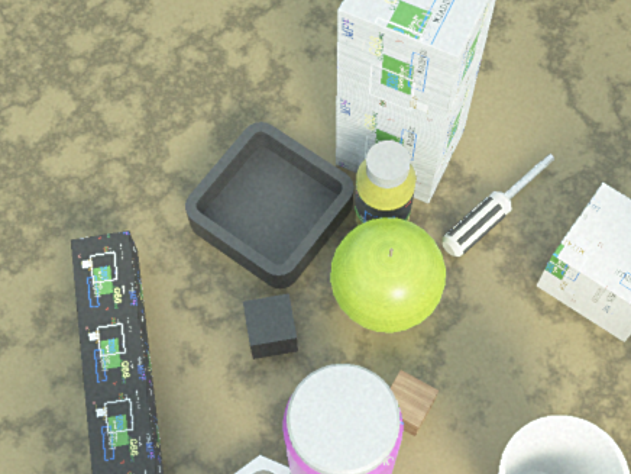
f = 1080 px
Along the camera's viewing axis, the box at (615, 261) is 742 mm out.
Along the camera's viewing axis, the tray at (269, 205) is 828 mm out.
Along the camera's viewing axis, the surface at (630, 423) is 762 mm out.
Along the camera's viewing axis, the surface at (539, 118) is 857 mm out.
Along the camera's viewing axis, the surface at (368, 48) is 676 mm out.
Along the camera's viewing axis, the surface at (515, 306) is 797 mm out.
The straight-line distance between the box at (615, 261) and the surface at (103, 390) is 361 mm.
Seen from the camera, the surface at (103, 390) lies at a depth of 734 mm.
